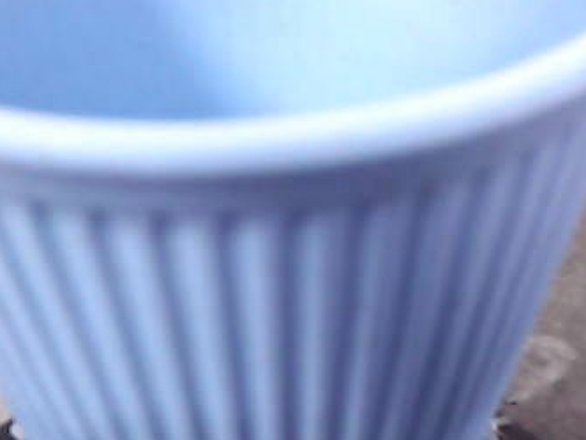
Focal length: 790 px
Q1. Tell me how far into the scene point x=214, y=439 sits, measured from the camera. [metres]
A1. 0.069 metres, roughly.

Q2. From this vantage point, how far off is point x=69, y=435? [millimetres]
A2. About 75 millimetres from the camera.

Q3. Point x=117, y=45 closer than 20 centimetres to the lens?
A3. Yes.

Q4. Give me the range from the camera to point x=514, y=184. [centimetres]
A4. Looks like 5.6 centimetres.

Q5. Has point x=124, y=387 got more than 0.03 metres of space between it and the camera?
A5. Yes.

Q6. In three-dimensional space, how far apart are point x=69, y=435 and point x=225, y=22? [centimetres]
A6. Looks like 6.1 centimetres.

